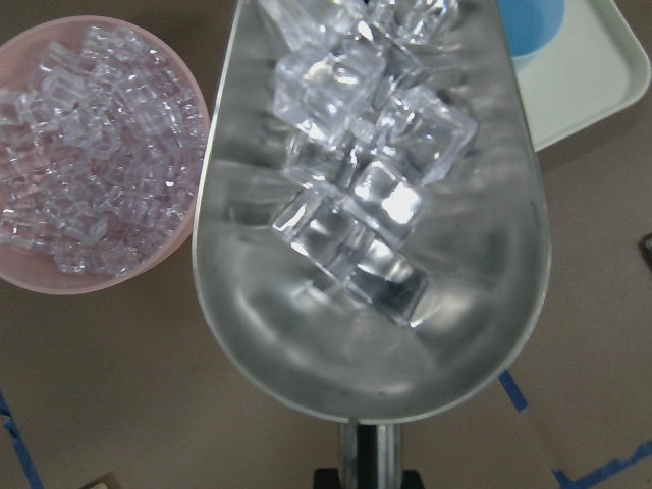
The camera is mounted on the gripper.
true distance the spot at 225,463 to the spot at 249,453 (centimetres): 2.2
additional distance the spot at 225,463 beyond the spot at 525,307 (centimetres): 25.9
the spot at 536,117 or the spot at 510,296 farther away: spot at 536,117
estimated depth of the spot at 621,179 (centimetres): 39.1
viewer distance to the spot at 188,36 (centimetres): 43.4
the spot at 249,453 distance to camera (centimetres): 39.6
